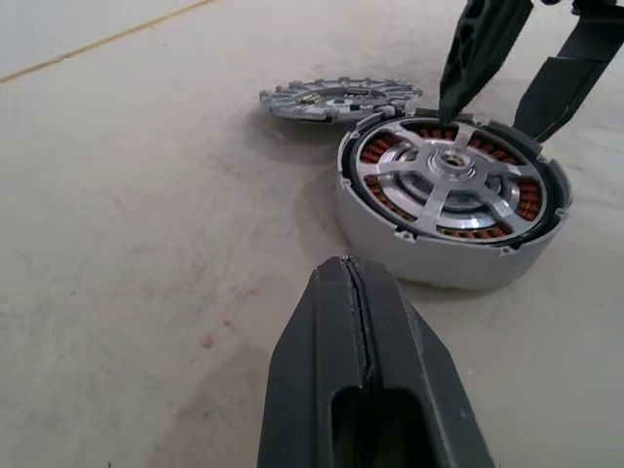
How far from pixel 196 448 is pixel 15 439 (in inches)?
2.09

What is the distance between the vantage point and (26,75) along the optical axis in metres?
0.250

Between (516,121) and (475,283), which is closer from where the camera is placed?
(475,283)

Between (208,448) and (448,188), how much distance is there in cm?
12.4

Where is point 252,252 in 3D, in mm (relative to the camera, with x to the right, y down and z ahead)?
(-25, 7, 158)

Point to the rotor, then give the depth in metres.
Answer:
(450, 175), 0.157 metres

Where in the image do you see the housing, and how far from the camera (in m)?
[444,249], 0.134 m

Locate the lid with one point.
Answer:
(340, 100)

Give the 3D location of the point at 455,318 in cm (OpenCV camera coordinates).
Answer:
(5.2, 3.1, 14.1)

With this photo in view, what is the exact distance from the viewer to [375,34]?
0.313 meters

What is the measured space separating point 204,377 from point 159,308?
0.108ft

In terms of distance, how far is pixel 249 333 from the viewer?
5.27 inches

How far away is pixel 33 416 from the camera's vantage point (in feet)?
0.374

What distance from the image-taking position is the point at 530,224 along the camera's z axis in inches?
5.59

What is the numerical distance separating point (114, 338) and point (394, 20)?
0.333 meters

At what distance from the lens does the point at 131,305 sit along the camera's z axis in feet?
0.460

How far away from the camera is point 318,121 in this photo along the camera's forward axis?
0.216 meters

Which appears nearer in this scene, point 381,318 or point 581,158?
point 381,318

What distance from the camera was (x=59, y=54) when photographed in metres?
0.272

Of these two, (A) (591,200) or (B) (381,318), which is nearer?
(B) (381,318)
